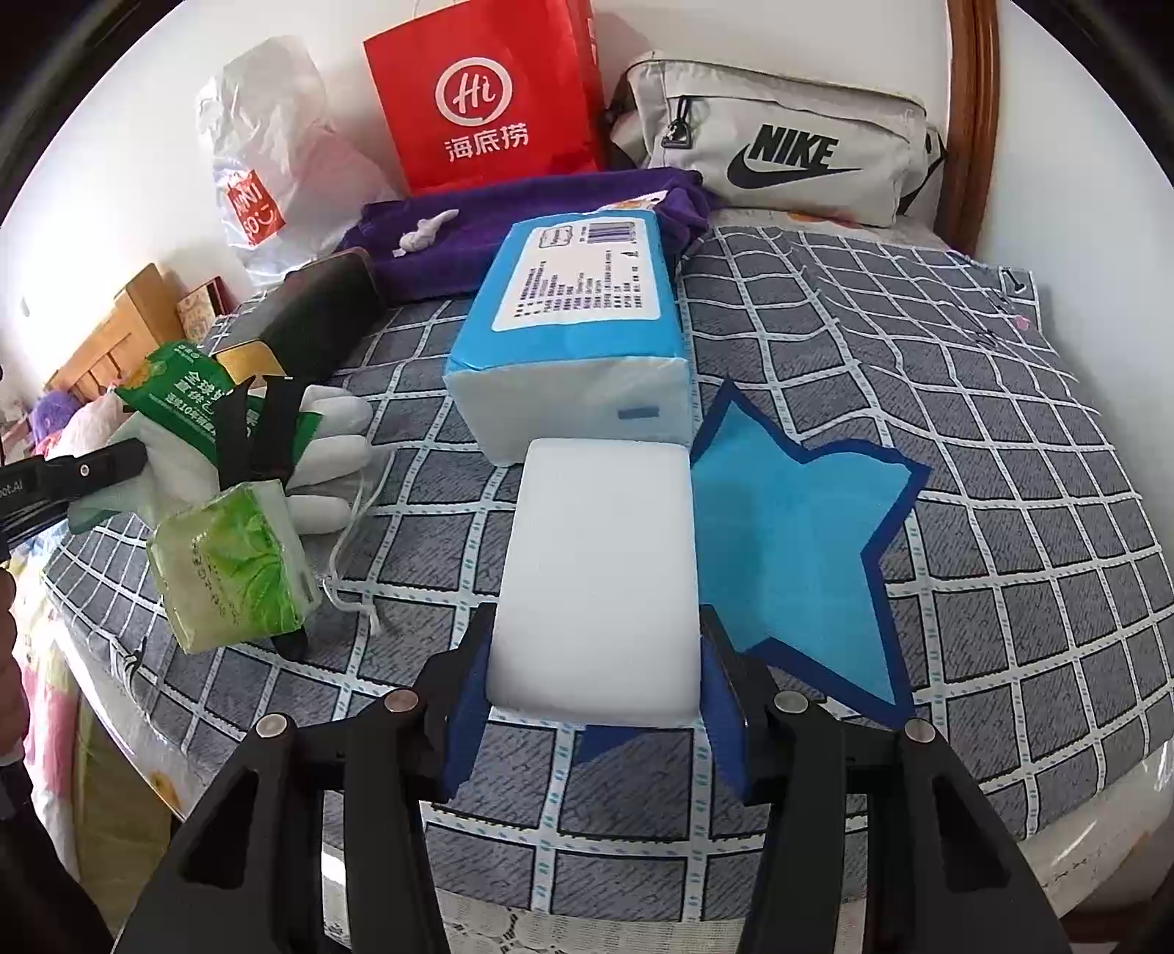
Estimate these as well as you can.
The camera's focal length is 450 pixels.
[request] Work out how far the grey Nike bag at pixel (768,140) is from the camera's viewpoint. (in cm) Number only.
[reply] 31.0
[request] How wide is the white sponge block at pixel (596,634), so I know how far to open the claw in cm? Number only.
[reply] 4.8
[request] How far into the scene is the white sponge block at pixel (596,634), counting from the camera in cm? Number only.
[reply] 10.0
